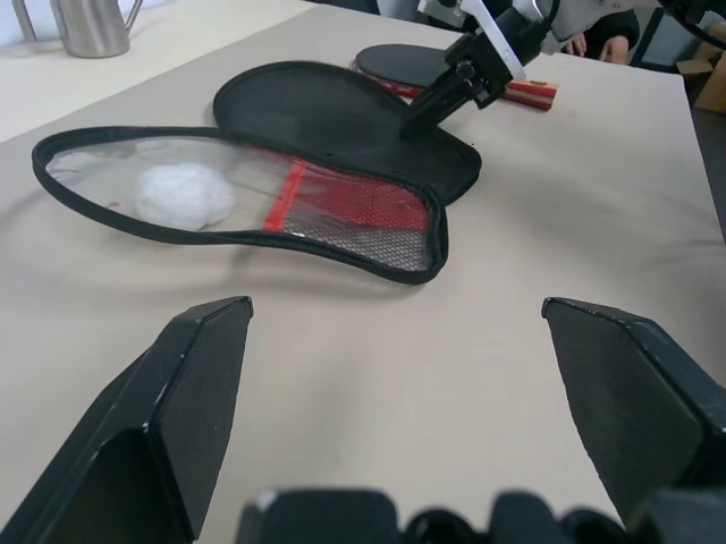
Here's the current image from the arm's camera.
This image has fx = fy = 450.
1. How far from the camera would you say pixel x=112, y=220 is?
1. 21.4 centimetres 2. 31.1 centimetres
1
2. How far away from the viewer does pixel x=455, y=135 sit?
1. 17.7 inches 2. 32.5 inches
1
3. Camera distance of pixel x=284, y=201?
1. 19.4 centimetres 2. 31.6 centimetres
2
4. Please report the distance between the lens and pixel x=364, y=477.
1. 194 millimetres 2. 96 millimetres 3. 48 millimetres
1
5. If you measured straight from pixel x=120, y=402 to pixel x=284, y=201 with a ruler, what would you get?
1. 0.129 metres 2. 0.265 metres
2
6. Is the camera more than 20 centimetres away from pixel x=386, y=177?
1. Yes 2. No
1
